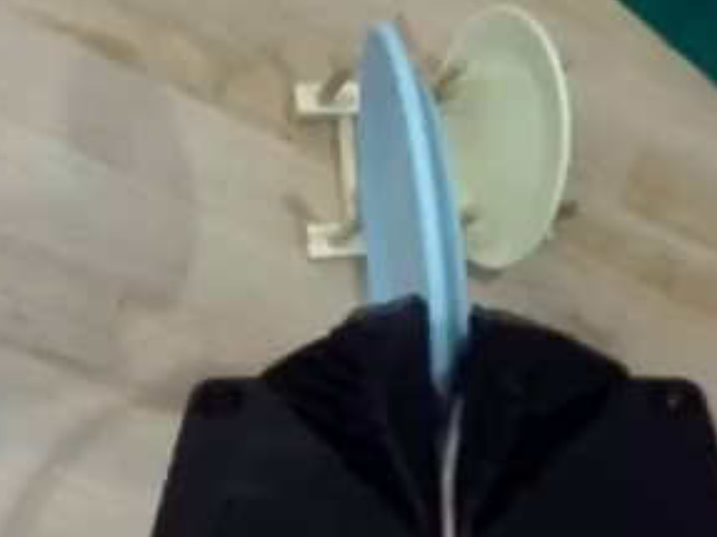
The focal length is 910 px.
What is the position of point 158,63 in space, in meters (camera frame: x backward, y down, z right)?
(-0.436, -0.096, -0.093)

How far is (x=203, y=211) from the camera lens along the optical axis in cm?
43.3

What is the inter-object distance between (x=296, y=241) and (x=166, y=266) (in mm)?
61

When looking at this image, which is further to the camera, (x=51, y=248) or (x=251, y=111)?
(x=251, y=111)

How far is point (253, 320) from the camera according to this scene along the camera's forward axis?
433 millimetres

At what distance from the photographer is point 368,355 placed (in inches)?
6.46

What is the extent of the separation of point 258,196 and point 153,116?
6.0 centimetres

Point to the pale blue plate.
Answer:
[408, 196]

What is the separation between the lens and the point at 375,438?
0.471 feet

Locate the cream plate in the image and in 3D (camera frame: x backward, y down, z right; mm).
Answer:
(508, 136), at (-383, -56, 64)

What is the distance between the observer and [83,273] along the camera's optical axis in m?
0.419

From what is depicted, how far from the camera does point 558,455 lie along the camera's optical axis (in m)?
0.137

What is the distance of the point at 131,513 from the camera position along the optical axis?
1.352 ft

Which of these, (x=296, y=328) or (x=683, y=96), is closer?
(x=296, y=328)

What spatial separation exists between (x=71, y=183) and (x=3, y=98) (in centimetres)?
4.7

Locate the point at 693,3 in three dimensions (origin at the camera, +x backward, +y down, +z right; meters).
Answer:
(-0.504, -0.151, 0.190)

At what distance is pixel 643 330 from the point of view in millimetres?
479

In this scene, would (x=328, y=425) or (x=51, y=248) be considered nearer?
(x=328, y=425)

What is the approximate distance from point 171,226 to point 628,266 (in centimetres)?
23.7
